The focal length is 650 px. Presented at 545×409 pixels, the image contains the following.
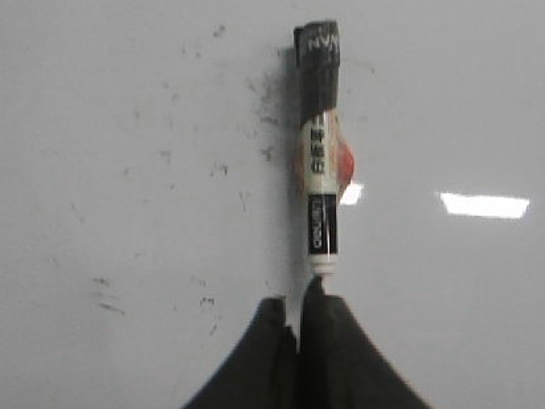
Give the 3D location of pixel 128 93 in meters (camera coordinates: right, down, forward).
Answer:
(-0.074, -0.057, 0.338)

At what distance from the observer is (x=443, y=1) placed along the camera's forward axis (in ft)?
1.117

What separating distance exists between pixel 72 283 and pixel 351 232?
14.4 centimetres

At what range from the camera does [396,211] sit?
1.106 ft

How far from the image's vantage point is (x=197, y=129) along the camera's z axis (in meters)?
0.337

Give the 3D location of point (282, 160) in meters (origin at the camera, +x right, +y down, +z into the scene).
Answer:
(0.005, -0.023, 0.338)

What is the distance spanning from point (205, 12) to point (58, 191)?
11.8 cm

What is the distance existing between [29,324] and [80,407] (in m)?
0.048

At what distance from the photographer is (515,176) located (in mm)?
337

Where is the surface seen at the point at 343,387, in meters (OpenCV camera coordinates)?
(0.009, 0.023, 0.080)

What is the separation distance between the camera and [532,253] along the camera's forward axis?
334 millimetres

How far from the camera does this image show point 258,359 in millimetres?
89

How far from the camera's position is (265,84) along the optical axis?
0.338m

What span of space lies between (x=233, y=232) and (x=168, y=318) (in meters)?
0.055

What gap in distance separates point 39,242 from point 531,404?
0.264m

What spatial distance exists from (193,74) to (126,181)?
0.065 meters

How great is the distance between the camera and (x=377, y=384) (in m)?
0.080

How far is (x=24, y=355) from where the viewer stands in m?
0.335
